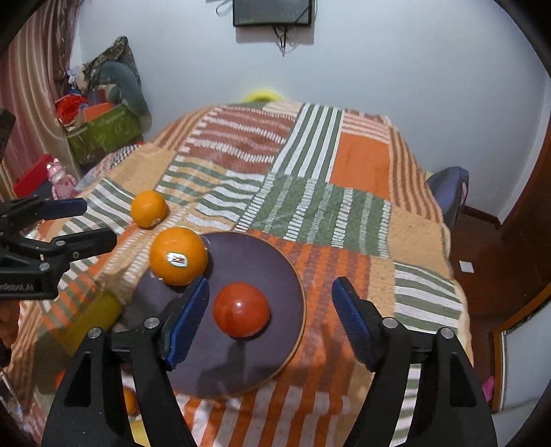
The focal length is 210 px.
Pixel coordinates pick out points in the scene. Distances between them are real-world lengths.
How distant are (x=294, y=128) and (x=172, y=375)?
483 mm

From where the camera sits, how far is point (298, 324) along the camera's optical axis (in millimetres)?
178

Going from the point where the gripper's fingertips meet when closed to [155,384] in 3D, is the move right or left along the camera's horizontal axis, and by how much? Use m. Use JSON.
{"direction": "left", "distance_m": 0.035}

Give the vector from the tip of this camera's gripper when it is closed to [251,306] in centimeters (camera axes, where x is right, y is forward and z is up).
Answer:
(-1.5, 4.1, -2.9)

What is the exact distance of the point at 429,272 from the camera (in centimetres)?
23.2

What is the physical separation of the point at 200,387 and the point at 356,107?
50.28 inches

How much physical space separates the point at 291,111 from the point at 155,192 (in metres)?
0.360

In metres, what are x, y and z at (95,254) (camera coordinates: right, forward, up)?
(-0.123, 0.113, -0.019)

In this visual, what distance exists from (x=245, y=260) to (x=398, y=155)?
402mm

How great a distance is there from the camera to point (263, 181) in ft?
1.184

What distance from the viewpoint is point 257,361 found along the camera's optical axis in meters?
0.163

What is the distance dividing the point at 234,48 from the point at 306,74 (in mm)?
429

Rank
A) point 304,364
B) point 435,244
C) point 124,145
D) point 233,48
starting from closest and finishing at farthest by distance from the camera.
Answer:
point 304,364, point 435,244, point 233,48, point 124,145

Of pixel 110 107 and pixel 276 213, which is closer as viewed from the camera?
pixel 276 213

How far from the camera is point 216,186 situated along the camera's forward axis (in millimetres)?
364

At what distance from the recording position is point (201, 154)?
1.251 ft

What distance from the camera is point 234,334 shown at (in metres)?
0.164

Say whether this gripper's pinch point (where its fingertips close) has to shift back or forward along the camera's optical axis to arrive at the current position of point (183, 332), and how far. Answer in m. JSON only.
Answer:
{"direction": "back", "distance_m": 0.057}

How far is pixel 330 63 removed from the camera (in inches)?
32.55

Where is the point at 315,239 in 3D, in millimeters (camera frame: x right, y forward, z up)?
(65, 294, -16)

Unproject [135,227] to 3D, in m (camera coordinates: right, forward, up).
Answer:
(-0.231, 0.315, 0.000)

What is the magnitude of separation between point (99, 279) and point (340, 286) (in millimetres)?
315

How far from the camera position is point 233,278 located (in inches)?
9.14

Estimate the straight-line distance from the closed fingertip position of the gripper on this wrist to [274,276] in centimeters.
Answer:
9.3

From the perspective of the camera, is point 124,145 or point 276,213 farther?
point 124,145

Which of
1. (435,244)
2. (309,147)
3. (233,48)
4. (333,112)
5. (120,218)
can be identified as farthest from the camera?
(233,48)

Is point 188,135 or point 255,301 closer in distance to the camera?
point 255,301
